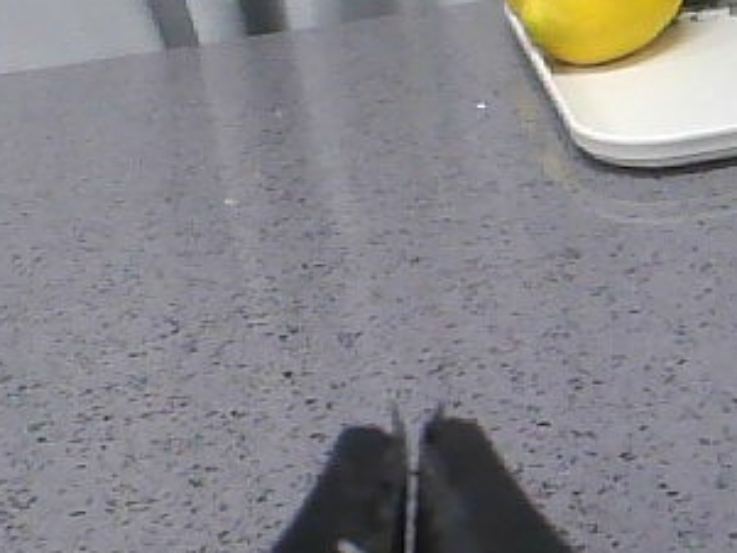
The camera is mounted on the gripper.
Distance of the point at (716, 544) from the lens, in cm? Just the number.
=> 23.5
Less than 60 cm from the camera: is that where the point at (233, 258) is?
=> Yep.
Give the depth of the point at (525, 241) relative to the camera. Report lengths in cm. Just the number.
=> 37.8
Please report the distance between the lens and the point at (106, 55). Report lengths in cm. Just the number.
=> 70.8
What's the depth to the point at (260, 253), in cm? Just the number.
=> 40.6
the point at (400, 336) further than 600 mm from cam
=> Nope.
